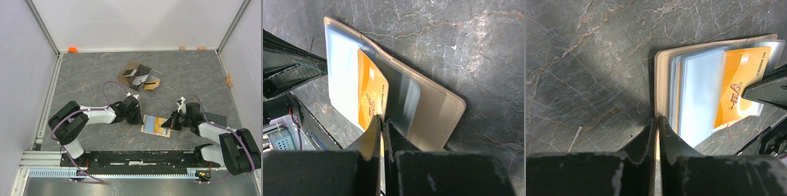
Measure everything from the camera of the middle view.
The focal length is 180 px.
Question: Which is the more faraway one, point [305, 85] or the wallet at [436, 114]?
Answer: point [305, 85]

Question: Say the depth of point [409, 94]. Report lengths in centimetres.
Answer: Point [409, 94] sits about 12.5 cm away.

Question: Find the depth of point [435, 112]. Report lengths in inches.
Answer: About 4.5 in from the camera.

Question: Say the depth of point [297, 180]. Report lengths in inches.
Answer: I'd estimate 1.2 in.

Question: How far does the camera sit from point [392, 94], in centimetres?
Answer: That's 14.0 cm.

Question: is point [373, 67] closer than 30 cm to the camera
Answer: yep

